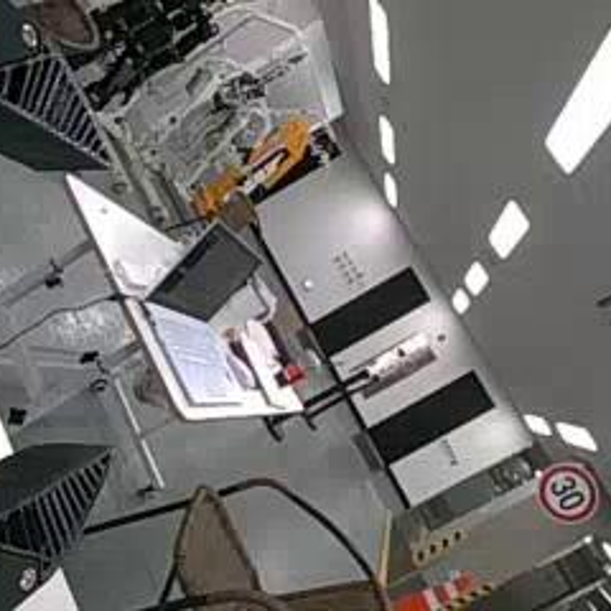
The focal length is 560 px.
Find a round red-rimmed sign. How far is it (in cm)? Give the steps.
Pixel: (568, 495)
Opposite edges: (540, 493), (599, 493)
Apparent span = 599 - 540 = 59 px
Actual span ≈ 46.3 cm
Distance = focal length * actual span / apparent span = 560 * 46.3 / 59 = 439.5 cm
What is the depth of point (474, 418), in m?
9.181
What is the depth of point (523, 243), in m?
5.192
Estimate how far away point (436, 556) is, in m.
7.511
